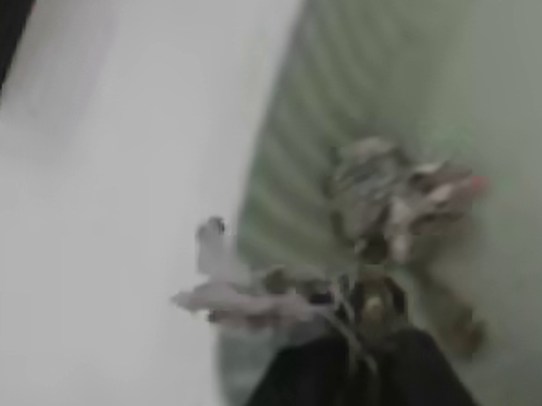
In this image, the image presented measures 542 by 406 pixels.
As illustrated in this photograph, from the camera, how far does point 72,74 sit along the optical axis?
1.104ft

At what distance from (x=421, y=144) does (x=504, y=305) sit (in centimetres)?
6.1

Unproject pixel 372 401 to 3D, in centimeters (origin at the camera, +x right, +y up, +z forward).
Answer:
(1.3, -2.5, 11.5)

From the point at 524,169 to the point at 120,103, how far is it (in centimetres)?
14.5

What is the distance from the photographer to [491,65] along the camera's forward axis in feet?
1.003

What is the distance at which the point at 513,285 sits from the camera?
289 millimetres

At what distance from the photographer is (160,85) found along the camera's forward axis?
32.9 centimetres

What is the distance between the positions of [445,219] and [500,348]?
4.5cm

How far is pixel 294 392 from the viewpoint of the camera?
100mm

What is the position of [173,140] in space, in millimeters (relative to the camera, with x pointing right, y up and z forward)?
(-34, 22, 324)

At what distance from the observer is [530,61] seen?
11.95 inches

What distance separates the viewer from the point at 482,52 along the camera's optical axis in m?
0.307

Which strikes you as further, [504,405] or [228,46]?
[228,46]

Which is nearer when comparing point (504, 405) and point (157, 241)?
point (504, 405)

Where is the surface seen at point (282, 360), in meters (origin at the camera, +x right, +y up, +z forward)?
(0.001, -0.019, 0.108)

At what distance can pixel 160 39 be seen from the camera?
1.093 feet

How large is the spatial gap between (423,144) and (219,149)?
0.072 metres

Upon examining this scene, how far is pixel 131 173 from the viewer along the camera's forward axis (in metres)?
0.325

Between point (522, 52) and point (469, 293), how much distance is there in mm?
86

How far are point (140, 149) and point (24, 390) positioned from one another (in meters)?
0.090
